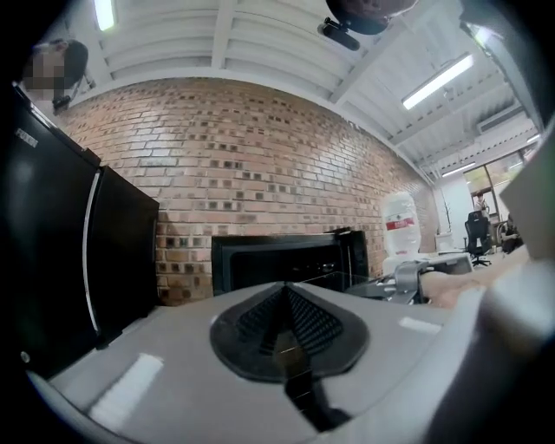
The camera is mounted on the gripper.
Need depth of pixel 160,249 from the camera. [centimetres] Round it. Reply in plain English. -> The z-distance from the camera to pixel 160,249 is 44 centimetres.
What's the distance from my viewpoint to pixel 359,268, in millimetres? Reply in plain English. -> Looking through the camera, pixel 359,268 is about 303 millimetres away.
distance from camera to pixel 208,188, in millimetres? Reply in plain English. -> The camera sees pixel 208,188 at a depth of 563 millimetres.
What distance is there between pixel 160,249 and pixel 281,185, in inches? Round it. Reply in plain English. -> The Euclidean distance from pixel 160,249 to pixel 281,185 measures 26 inches.
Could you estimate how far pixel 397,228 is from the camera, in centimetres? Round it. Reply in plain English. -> The depth of pixel 397,228 is 66 centimetres.
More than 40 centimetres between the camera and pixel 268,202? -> Yes
